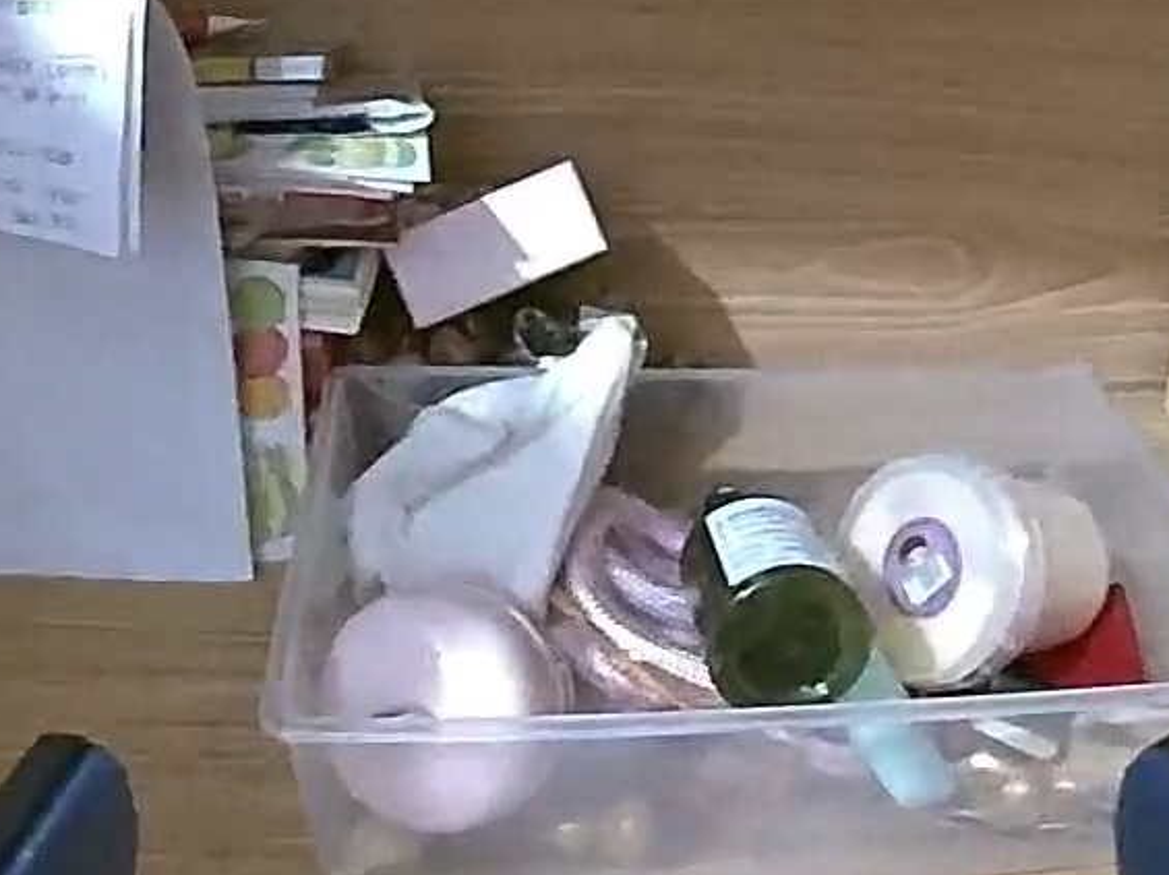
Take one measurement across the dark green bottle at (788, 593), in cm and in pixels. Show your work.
Real size: about 3.6 cm
Edge pixels: (698, 618), (844, 579)
Size in the image = sqrt((844 - 698)^2 + (618 - 579)^2) = 151 px
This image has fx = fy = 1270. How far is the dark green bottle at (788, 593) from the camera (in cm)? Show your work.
Distance = focal length * real size / size in the image = 1270 * 3.6 / 151 = 30.3 cm
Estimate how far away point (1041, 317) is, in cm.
55.2
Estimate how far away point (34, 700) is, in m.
0.358
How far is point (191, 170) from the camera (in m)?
0.339
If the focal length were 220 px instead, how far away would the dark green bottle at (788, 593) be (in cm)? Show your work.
Distance = focal length * real size / size in the image = 220 * 3.6 / 151 = 5.2 cm
